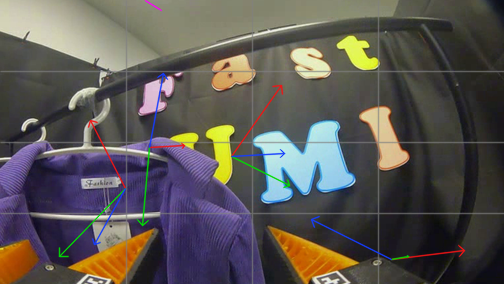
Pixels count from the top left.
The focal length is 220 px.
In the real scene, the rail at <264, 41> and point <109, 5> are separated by 2.55 metres, point to point.
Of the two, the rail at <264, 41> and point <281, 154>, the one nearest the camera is the rail at <264, 41>.
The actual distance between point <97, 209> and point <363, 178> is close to 0.79 metres.
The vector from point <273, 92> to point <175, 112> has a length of 0.50 metres.
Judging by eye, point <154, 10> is 1.78 metres from the camera.
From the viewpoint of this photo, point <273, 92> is 0.94 metres away.
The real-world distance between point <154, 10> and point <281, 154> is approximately 2.30 metres.
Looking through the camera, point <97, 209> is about 0.21 metres away.
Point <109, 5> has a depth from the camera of 1.46 metres.
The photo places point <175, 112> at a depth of 1.01 metres.
